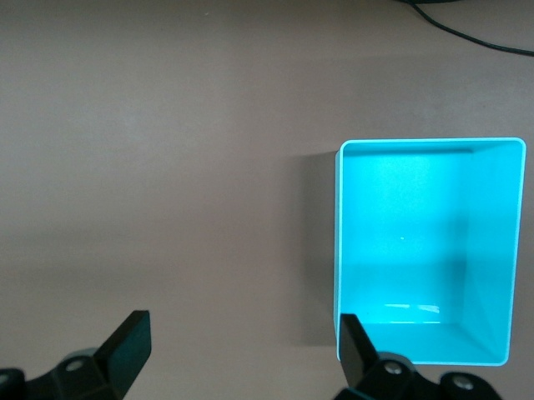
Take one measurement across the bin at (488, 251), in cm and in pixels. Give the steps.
True span: about 24.7 cm
Edge pixels: (334, 249), (516, 252)
Span in pixels = sqrt((516 - 334)^2 + (252 - 249)^2) = 182 px
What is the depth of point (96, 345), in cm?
58.8
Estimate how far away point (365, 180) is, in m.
0.53
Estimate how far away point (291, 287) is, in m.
0.56
